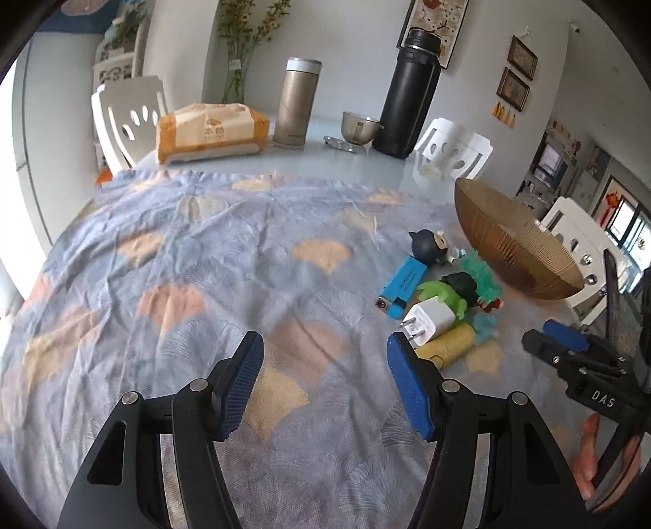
Give the depth of the surface at (503, 204) relative to the camera. Use centimeters.
Close to 37.9 centimetres.

Point to a patterned cloth, then give the depth in centimeters.
(183, 265), 18.3 centimetres

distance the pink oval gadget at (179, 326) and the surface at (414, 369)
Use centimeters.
I can't see the pink oval gadget here.

